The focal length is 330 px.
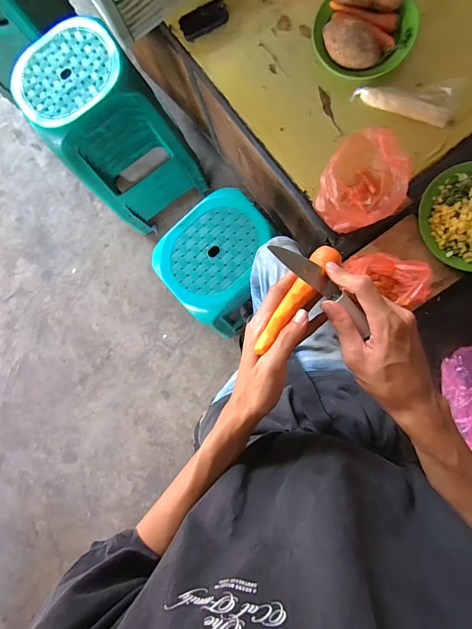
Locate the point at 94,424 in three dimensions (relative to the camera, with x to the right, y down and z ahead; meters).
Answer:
(-0.692, 0.540, 1.601)

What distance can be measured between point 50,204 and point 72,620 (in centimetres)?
178.0

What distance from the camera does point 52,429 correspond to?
162.6cm

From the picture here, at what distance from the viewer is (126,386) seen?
155.9 centimetres

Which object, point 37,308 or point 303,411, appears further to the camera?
point 37,308

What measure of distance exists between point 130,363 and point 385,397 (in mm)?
1413

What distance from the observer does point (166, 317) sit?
1.530 meters

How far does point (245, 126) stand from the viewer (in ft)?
2.563

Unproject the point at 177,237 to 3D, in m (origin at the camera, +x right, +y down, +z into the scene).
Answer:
(-0.157, -0.206, 0.886)

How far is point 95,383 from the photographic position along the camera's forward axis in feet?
5.221

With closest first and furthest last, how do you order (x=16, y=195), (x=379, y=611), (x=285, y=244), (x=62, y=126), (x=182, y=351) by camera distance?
(x=379, y=611) < (x=285, y=244) < (x=62, y=126) < (x=182, y=351) < (x=16, y=195)

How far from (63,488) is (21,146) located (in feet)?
5.582

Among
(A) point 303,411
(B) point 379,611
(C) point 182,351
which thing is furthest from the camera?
(C) point 182,351

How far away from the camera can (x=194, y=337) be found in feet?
4.991

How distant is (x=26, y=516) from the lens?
159.1 centimetres

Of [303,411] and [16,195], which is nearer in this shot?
[303,411]

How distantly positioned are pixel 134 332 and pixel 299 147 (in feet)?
3.729

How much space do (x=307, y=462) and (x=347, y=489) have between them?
0.169 feet

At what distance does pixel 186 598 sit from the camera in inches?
8.88

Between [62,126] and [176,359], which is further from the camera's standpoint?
[176,359]

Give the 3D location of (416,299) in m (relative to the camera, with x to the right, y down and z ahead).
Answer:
(0.322, -0.026, 0.580)

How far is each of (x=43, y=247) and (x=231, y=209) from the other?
120.4 centimetres

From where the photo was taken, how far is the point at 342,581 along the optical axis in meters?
0.208
